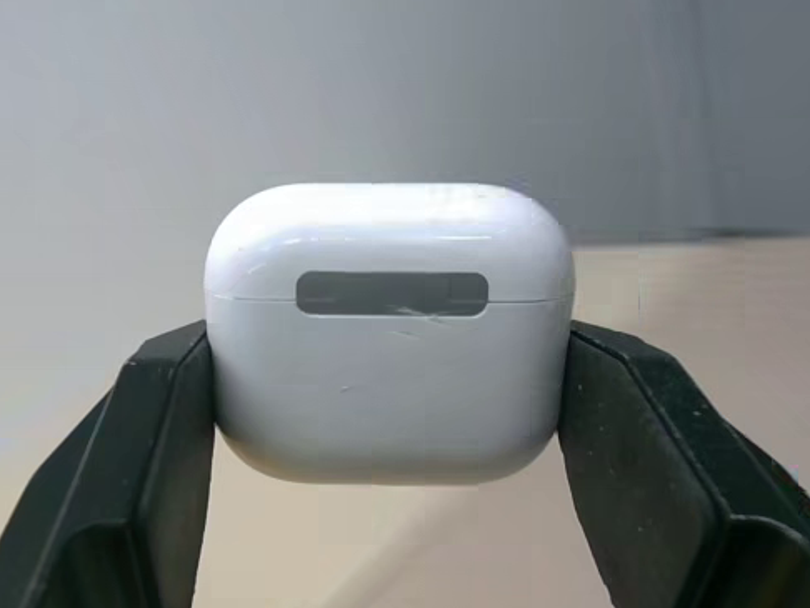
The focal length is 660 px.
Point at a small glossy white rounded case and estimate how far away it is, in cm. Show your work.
Position in the image: (390, 320)
Opposite edges: (209, 333), (567, 333)
Apparent span = 567 − 209 = 358 px
Real span ≈ 4.7 cm
Depth = focal length × real span / apparent span = 660 × 4.7 / 358 = 8.7 cm
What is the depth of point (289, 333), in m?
0.085
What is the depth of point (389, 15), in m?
0.804
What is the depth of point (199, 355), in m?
0.086
